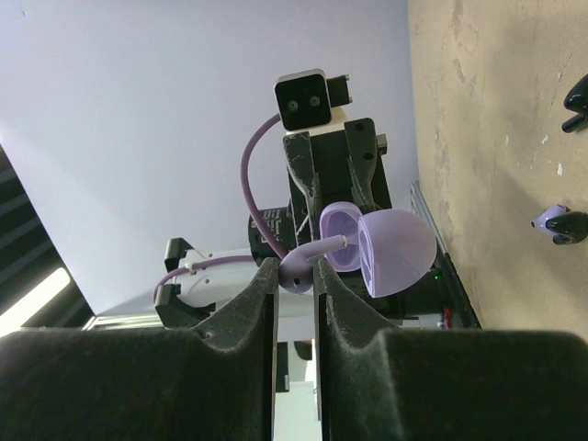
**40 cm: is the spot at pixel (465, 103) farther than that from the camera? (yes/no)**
No

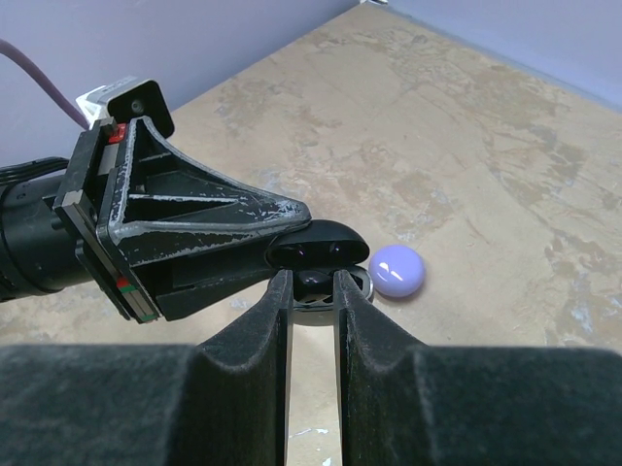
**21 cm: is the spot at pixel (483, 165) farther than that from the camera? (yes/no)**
Yes

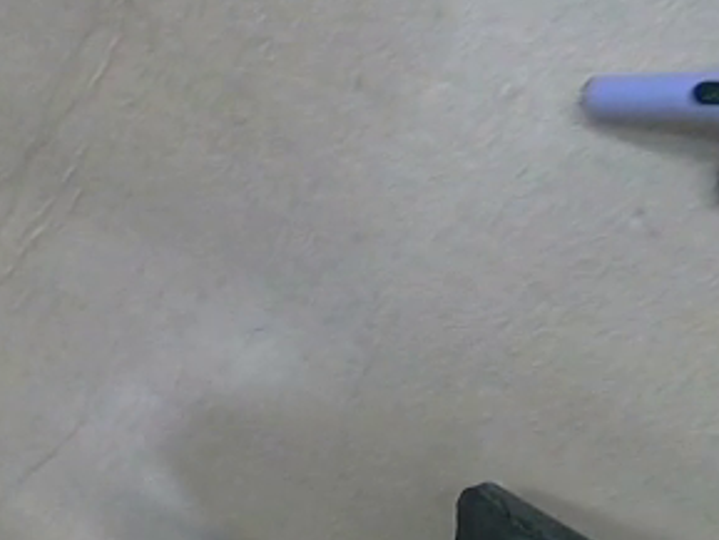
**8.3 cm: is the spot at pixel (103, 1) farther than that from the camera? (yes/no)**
Yes

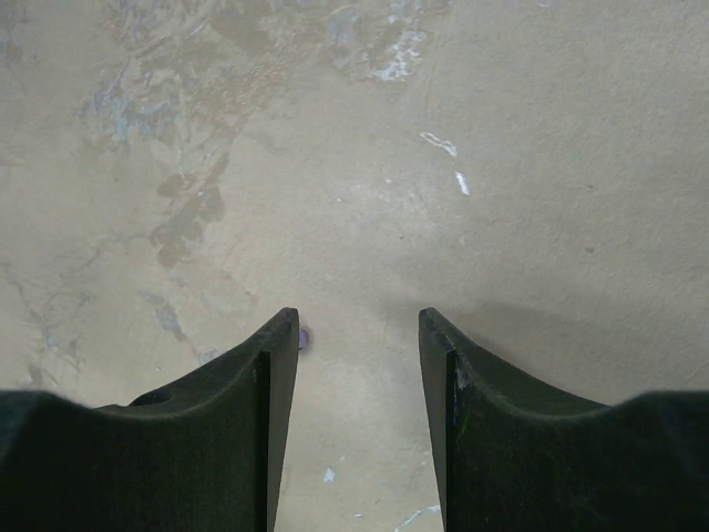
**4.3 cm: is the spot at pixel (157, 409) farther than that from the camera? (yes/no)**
Yes

